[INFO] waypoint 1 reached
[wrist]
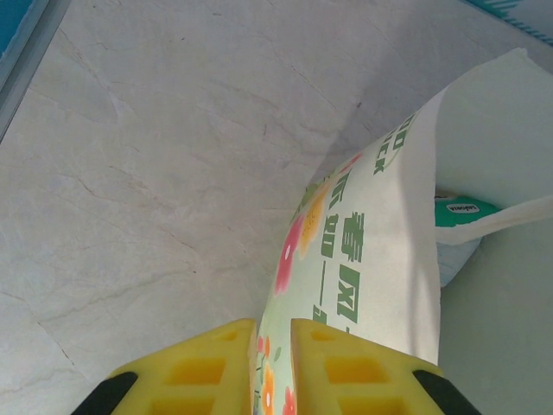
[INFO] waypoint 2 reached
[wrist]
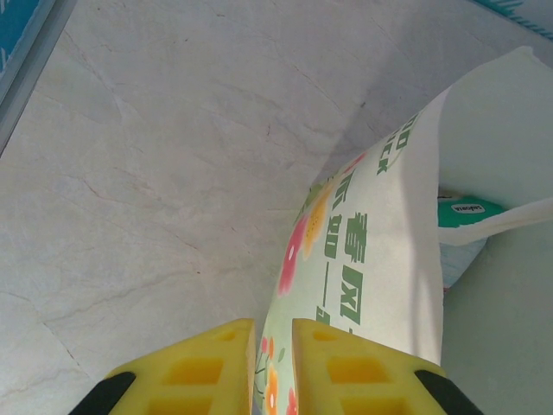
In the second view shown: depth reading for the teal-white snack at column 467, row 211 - 22 centimeters.
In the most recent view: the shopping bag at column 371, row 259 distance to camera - 12 centimeters.
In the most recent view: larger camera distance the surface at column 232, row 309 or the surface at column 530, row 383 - The surface at column 232, row 309.
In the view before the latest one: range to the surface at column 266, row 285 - 34 centimeters.
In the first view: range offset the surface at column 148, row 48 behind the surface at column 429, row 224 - 25 centimeters.
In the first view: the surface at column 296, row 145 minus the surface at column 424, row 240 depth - 27 centimeters.
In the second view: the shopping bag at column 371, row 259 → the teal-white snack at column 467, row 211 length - 14 centimeters.
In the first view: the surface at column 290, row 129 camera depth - 36 centimeters.
